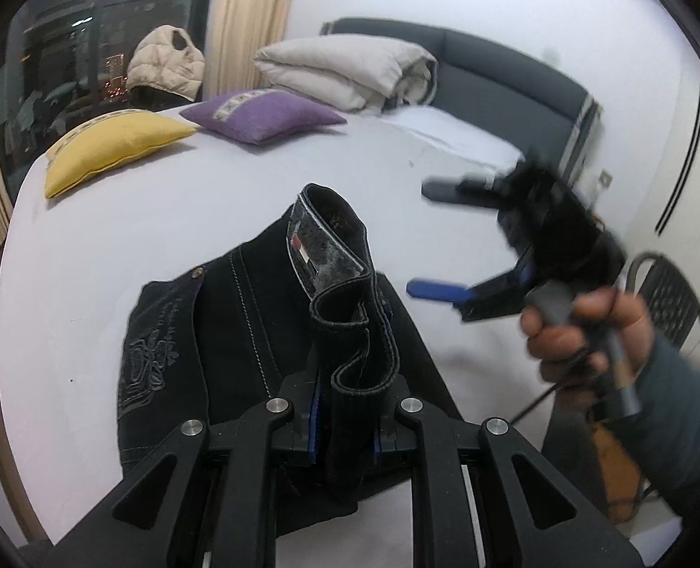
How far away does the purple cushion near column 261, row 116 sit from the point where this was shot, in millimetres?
708 millimetres

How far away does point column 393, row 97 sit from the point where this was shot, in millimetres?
1374 millimetres

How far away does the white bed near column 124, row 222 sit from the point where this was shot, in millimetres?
425 millimetres

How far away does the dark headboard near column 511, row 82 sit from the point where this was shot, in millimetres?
1184 millimetres

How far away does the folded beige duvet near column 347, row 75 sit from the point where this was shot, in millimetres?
1210 millimetres

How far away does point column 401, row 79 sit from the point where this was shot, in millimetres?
1353 millimetres

